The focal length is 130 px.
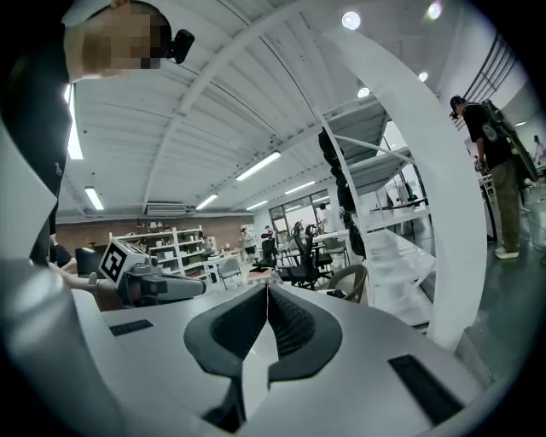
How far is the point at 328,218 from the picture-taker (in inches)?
154.74

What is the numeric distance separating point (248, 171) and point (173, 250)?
2994mm

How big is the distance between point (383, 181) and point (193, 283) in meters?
1.960

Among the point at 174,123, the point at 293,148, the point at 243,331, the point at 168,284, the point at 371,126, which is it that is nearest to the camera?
the point at 243,331

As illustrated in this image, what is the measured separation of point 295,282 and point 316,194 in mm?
3566

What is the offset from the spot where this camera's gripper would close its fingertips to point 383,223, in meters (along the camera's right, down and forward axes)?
(0.680, -0.024, 0.524)

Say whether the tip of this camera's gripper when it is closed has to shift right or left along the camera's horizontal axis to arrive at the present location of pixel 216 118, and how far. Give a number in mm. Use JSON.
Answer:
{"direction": "left", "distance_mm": 769}

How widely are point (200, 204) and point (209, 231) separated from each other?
970mm

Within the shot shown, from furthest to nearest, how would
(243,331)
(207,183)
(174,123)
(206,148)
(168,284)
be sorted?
(207,183), (206,148), (174,123), (168,284), (243,331)

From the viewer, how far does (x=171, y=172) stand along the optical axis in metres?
2.078

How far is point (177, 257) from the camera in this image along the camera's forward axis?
300.0 centimetres

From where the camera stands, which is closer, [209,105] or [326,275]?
[209,105]

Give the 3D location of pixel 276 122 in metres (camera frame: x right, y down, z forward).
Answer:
(0.079, -1.571, 1.812)

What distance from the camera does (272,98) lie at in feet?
4.504

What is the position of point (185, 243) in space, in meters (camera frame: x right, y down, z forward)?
(-2.519, 0.739, 3.292)

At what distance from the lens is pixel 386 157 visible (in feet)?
2.041

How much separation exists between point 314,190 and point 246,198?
2.462 metres

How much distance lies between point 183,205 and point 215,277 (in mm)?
2297

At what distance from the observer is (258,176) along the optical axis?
10.810ft

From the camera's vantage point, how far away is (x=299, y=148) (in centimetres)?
260.5

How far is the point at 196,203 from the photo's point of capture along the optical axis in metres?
3.607

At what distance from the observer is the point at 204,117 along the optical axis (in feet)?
4.427

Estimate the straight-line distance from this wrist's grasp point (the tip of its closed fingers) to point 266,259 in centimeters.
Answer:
268.7

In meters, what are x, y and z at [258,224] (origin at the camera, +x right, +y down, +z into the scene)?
(-0.505, 0.238, 4.602)

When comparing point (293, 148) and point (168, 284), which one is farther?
point (293, 148)

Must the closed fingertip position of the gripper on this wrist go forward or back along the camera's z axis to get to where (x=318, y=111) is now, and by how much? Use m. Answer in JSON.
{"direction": "forward", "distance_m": 0.681}

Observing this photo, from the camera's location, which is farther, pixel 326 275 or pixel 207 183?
pixel 207 183
